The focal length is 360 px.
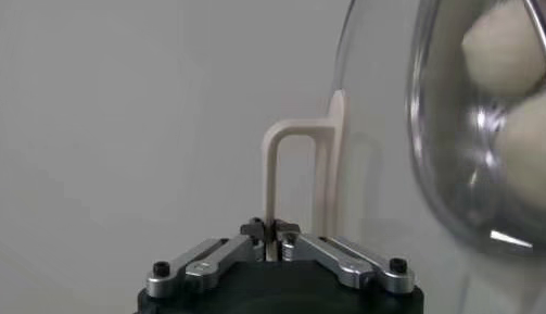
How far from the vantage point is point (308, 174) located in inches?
22.23

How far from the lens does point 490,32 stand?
297 millimetres

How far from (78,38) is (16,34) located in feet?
0.326

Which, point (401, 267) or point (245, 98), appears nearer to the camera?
point (401, 267)

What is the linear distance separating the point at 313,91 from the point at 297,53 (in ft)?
0.200

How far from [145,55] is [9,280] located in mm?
458

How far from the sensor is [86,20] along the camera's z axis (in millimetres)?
513

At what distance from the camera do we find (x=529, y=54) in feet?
0.925

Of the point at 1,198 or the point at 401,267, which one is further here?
the point at 1,198

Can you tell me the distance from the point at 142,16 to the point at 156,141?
0.188 metres

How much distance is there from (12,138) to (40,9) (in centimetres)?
20.9

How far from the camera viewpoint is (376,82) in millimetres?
510

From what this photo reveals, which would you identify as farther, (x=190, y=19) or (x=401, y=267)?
(x=190, y=19)

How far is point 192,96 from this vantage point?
53.5 cm

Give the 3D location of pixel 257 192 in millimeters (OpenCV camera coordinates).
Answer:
(-25, 56, 568)

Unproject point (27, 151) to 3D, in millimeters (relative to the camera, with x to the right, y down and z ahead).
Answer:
(-398, -8, 548)

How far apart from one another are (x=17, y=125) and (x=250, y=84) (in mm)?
379

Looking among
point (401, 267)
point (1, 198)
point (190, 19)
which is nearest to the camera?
point (401, 267)

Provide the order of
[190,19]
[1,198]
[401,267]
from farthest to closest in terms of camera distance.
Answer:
[1,198] → [190,19] → [401,267]

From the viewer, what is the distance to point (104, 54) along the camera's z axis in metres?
0.521

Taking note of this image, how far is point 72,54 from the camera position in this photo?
52.2 cm

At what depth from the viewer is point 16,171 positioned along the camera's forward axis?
1.817ft

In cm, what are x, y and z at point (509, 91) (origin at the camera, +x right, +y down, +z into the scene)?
(19.6, -5.4, 30.5)
